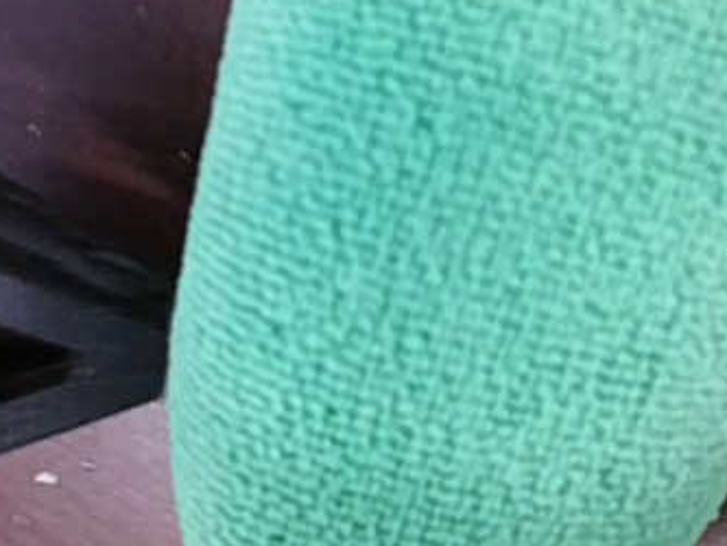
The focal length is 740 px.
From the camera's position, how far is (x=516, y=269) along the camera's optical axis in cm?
5.6

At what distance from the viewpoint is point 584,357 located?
0.056 meters

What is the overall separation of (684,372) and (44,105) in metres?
0.155

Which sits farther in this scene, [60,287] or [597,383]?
[60,287]

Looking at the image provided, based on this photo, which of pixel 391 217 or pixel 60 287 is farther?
pixel 60 287

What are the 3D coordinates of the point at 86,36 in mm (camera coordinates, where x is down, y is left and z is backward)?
(-53, 64, -156)

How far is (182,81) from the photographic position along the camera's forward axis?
0.483 ft

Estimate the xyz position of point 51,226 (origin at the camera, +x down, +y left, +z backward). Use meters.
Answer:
(-0.007, 0.054, -0.120)

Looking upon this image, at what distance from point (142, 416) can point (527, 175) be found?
130mm

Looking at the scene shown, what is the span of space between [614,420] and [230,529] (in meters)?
0.035

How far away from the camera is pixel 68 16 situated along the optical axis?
0.518 ft

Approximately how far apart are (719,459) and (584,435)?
0.59 inches

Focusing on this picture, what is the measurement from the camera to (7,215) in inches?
4.58

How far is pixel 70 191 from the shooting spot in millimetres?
162

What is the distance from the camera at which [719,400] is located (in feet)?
0.189

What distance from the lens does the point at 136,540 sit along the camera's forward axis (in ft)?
0.548

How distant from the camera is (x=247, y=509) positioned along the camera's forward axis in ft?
0.209

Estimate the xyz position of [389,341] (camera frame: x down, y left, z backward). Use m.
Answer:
(0.005, -0.002, -0.058)

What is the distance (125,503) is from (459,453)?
0.437 ft

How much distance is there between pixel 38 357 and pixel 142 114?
2.40 inches

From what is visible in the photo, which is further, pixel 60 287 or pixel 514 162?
pixel 60 287
